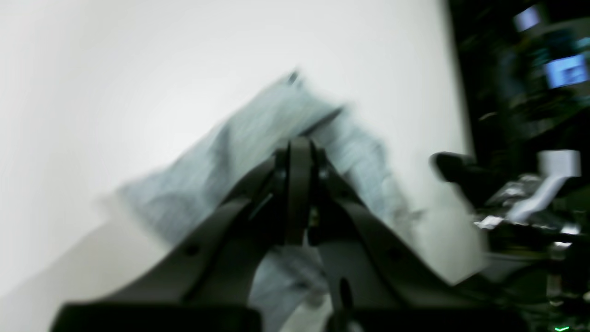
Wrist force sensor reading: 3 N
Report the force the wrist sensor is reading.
3 N
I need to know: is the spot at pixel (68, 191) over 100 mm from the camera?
Yes
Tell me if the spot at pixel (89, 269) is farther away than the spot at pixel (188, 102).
No
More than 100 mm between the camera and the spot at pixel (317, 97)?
Yes
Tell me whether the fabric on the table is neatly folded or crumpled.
The fabric is crumpled.
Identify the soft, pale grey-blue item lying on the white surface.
It is a piece of cloth, possibly a garment.
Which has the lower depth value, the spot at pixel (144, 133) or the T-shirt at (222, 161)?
spot at pixel (144, 133)
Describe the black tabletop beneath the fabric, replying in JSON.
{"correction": "The tabletop is white, not black", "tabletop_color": "white"}
